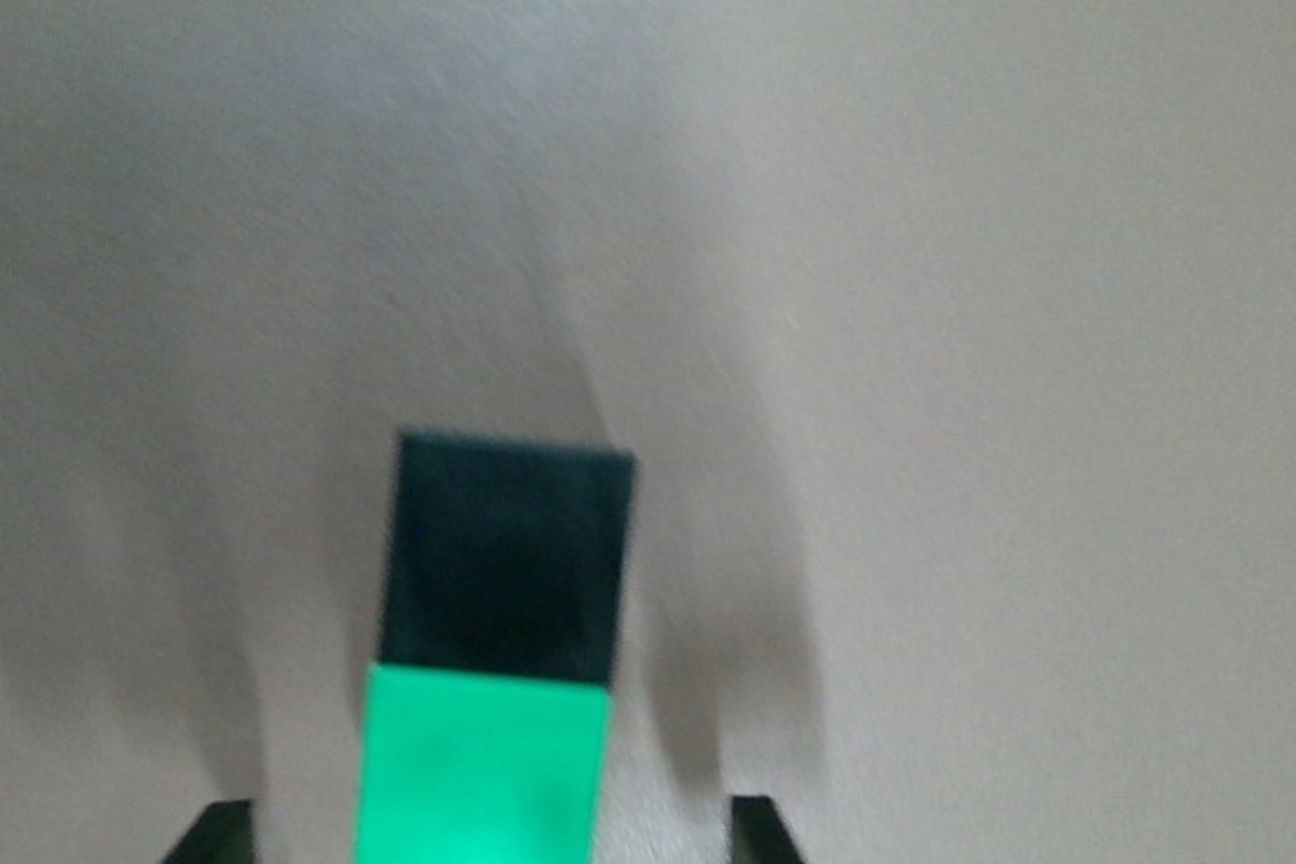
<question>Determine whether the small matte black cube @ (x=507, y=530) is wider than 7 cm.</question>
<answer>No.</answer>
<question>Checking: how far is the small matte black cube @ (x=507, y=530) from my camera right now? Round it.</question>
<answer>Approx. 12 cm.</answer>
